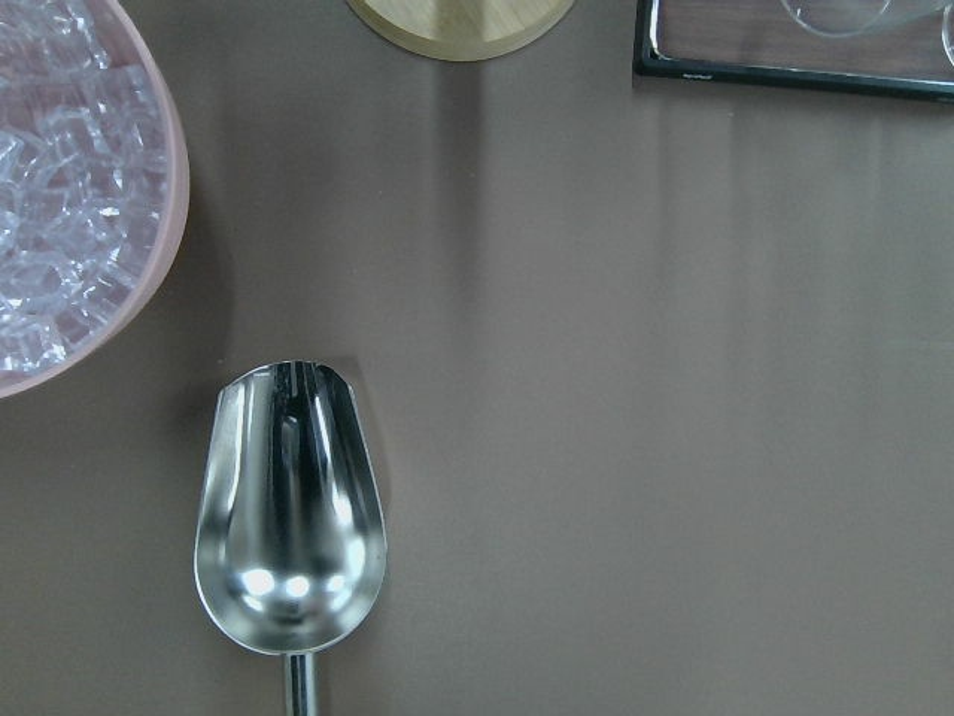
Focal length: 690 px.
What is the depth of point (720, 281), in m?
0.389
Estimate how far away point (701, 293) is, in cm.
38.9
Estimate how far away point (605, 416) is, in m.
0.392
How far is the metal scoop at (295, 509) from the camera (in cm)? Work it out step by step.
Actual size ~ 14.7 cm
Edges: (278, 653), (314, 365)
Size in the image = sqrt((314 - 278)**2 + (653 - 365)**2) = 290 px
Distance from the camera = focal length * actual size / size in the image = 690 * 14.7 / 290 = 35.0 cm
